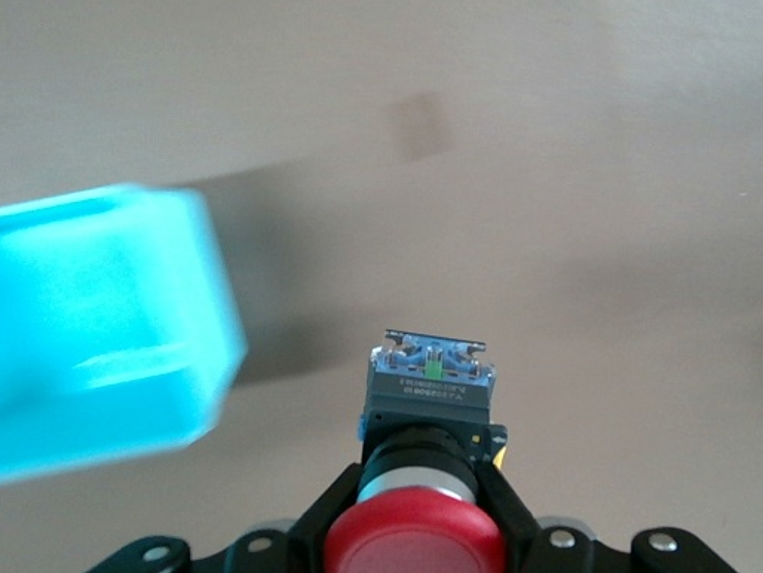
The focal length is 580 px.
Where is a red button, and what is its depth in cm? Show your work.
Pixel: (414, 557)
Edge pixels: (325, 556), (503, 556)
Span in pixels = 503 − 325 = 178 px
Physical span ≈ 3.7 cm
Depth = focal length × physical span ÷ span in pixels = 580 × 3.7 ÷ 178 = 12.1 cm
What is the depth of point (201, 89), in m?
0.273
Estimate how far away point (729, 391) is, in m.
0.331
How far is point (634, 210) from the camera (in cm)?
30.1
